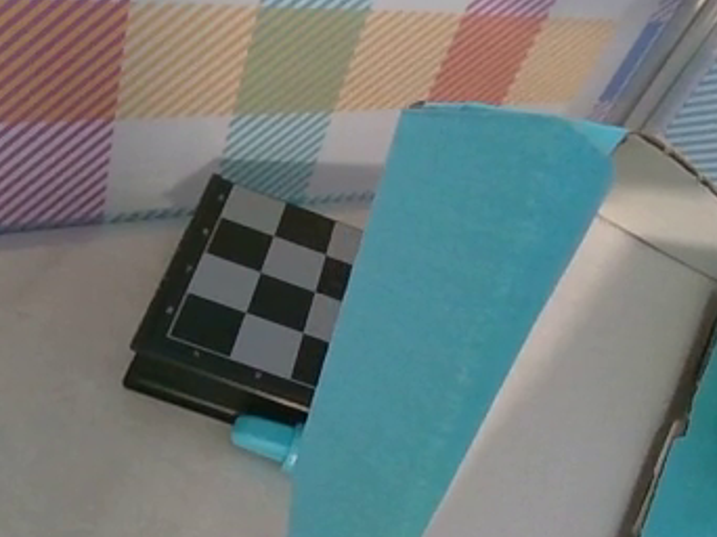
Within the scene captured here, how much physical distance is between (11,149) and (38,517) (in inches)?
9.70

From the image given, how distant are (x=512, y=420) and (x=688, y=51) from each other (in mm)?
662

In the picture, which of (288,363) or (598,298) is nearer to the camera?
(598,298)

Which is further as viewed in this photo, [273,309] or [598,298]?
[273,309]

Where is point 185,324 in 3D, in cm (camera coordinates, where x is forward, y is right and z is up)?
(51.5, -10.9, -3.5)

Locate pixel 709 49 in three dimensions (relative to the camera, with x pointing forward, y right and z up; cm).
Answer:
(78.0, 32.1, 19.9)

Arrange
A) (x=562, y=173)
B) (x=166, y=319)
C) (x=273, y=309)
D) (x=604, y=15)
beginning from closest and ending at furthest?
(x=562, y=173) < (x=166, y=319) < (x=273, y=309) < (x=604, y=15)

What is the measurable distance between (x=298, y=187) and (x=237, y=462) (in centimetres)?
27.9

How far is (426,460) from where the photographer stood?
7.0 centimetres

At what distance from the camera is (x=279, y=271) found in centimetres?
57.4

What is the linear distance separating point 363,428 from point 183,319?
449mm

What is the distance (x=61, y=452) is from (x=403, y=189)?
443 mm

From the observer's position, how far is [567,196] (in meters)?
0.06

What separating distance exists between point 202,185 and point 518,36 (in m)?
0.29

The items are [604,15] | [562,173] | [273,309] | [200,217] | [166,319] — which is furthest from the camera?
[604,15]

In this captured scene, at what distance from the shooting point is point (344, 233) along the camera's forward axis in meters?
0.62

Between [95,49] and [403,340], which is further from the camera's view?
[95,49]

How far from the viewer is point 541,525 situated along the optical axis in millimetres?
231

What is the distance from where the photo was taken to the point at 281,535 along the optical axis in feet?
1.57

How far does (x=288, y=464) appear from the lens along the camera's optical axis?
49.4 cm

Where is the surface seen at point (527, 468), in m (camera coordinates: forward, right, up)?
(0.225, 0.047, -0.055)

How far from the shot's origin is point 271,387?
50.2 centimetres

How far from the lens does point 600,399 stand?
0.23m
